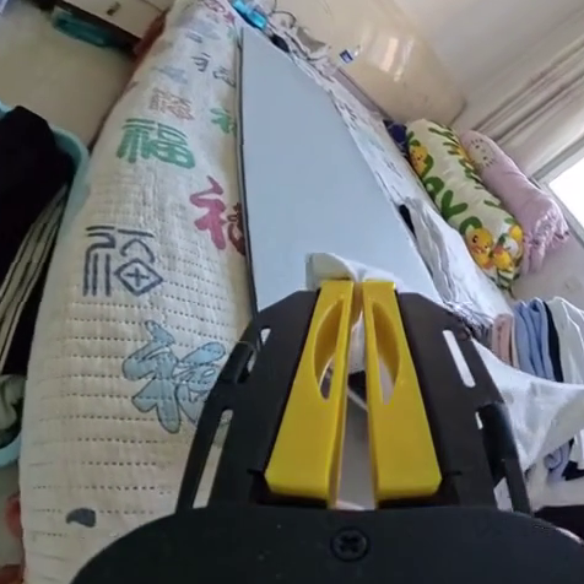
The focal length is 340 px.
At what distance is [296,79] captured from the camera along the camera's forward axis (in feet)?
3.307

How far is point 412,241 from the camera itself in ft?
2.630

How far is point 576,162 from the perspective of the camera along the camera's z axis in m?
1.702

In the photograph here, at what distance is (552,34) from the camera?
1624 mm

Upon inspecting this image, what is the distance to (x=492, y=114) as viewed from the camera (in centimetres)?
193.2

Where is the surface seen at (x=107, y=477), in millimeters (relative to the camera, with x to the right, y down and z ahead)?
(-104, 100, 161)

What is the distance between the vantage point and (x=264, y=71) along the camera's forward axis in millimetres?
795

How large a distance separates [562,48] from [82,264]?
9.677ft

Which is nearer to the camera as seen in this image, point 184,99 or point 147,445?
point 147,445

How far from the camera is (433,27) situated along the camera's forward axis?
1724 mm

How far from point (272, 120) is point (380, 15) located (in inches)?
69.40

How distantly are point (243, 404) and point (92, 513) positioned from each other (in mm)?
148

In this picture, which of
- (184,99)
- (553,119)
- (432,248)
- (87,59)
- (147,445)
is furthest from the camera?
(553,119)

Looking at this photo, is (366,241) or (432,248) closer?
(366,241)

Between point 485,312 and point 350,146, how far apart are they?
1.933 feet

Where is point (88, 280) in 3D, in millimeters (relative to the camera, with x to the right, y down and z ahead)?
(-150, -7, 234)

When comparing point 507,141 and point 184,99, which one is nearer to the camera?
point 184,99

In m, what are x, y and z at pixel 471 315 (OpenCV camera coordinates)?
(0.416, 0.060, 0.725)

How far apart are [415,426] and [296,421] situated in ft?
0.087

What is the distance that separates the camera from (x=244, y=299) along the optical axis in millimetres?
308

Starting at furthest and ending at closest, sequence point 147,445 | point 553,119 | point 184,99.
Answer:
point 553,119 → point 184,99 → point 147,445

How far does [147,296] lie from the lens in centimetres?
24.5
